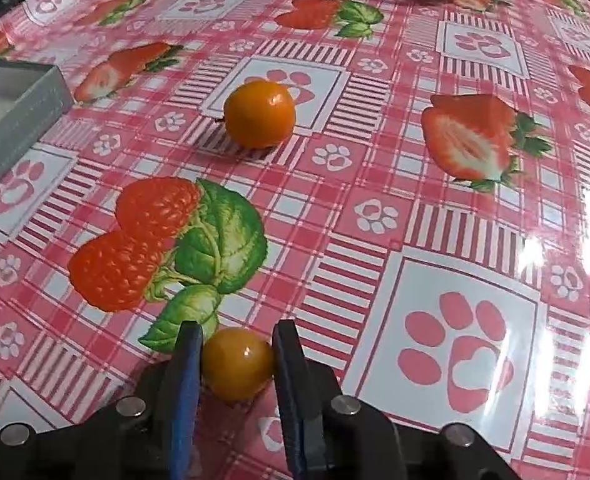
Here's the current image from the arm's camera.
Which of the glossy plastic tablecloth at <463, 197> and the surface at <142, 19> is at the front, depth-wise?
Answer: the glossy plastic tablecloth at <463, 197>
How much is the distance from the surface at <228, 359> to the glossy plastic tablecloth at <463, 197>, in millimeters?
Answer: 130 mm
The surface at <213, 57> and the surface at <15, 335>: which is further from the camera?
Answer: the surface at <213, 57>
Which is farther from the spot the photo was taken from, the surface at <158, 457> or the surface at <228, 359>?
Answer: the surface at <228, 359>
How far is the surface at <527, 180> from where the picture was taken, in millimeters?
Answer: 176 mm
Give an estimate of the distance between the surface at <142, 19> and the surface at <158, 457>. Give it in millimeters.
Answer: 384 mm
